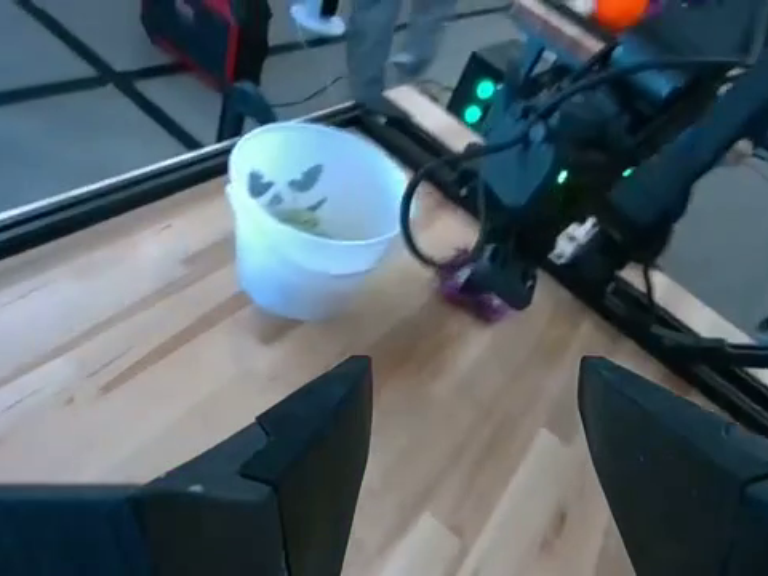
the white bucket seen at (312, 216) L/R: left
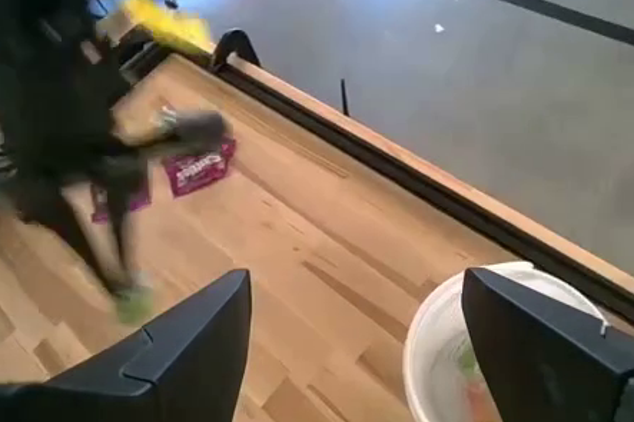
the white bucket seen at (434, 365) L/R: right
